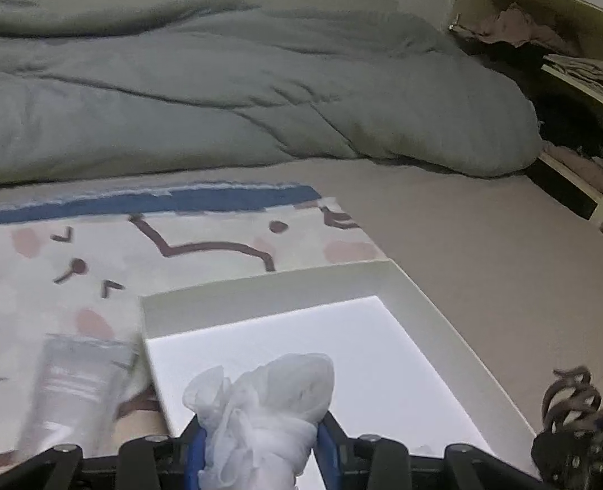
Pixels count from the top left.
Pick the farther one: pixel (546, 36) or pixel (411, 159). As for pixel (546, 36) and pixel (411, 159), the farther away is pixel (546, 36).
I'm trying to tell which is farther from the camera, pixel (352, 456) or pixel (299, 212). Between pixel (352, 456) and pixel (299, 212), the object deeper in the scene is pixel (299, 212).
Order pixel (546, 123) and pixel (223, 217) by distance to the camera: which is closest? Checking pixel (546, 123) against pixel (223, 217), the one with less depth is pixel (223, 217).
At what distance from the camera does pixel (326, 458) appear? Looking through the camera, pixel (326, 458) is about 0.109 metres away.
